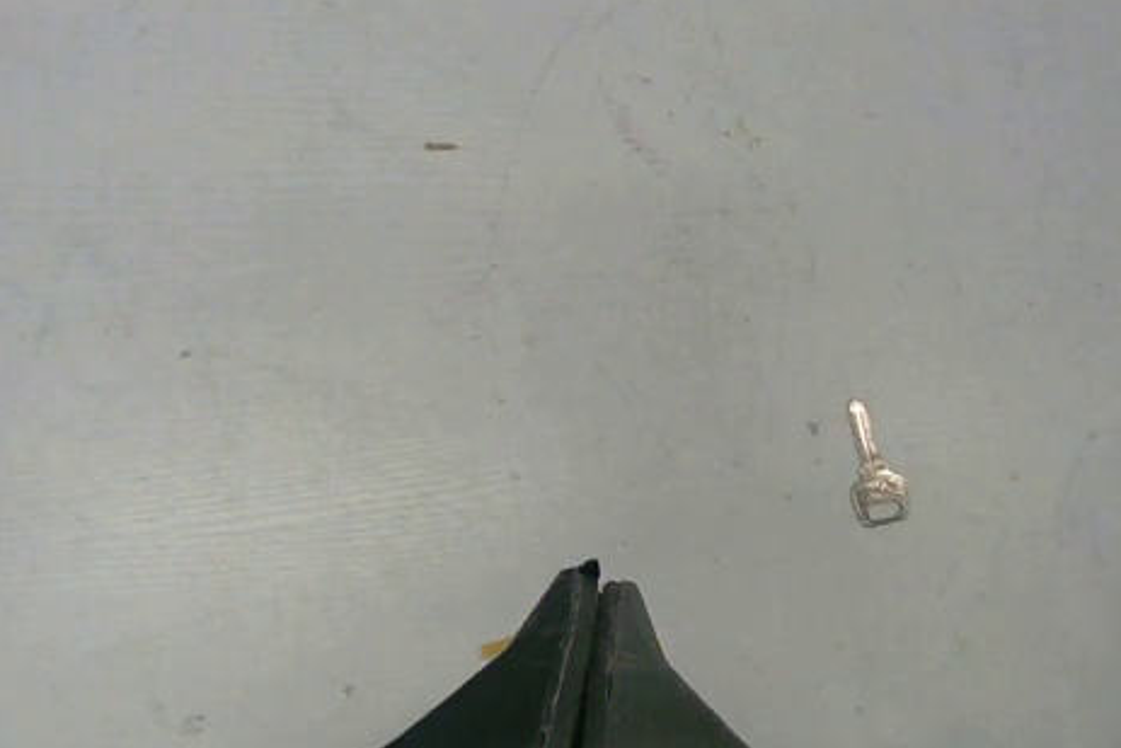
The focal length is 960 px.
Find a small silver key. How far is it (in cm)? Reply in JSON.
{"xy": [882, 502], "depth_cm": 38.9}
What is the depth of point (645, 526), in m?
0.37
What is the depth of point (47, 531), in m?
0.32
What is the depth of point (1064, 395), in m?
0.41
